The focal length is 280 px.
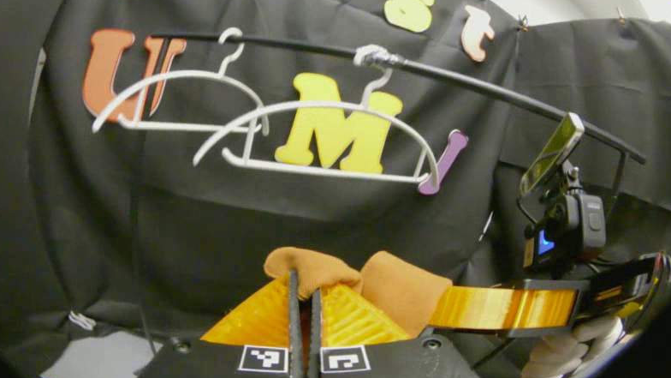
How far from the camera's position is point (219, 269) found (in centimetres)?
79.7

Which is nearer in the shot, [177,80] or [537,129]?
[177,80]

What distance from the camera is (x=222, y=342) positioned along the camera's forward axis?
0.255 feet

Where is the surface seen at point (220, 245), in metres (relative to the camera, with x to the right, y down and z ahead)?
(-0.341, 0.204, 0.764)

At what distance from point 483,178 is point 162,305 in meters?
1.30

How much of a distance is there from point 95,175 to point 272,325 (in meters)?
0.84

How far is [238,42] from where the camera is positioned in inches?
13.15

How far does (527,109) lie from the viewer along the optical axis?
0.27 m

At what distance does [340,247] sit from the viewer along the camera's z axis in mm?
908

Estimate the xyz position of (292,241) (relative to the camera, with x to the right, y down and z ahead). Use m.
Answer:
(-0.132, 0.188, 0.836)

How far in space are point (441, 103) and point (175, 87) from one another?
2.721 ft

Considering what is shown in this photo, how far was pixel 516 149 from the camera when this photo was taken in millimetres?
837

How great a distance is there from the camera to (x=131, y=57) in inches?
19.74

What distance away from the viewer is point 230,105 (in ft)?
2.12

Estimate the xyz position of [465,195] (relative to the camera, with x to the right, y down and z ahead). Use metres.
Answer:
(0.473, 0.041, 0.924)

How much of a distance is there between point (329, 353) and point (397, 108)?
807 mm

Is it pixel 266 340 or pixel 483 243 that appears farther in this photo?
pixel 483 243

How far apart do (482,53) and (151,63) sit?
1092 millimetres

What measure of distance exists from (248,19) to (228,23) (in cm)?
5.8

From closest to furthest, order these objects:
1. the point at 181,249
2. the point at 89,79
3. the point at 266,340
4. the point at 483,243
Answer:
the point at 266,340 → the point at 89,79 → the point at 181,249 → the point at 483,243

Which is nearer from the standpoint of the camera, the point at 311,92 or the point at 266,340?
the point at 266,340

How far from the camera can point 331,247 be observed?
0.90 metres

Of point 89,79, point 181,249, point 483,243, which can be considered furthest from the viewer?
point 483,243
